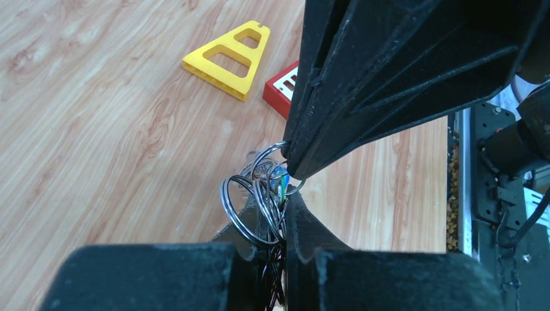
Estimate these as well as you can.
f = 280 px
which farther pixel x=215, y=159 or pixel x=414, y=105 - Pixel x=215, y=159
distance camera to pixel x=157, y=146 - 0.319 meters
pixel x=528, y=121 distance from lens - 0.317 meters
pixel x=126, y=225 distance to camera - 0.278 meters
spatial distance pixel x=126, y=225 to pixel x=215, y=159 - 0.113 meters
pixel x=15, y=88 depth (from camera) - 0.318 meters
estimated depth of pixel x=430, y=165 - 0.376 meters
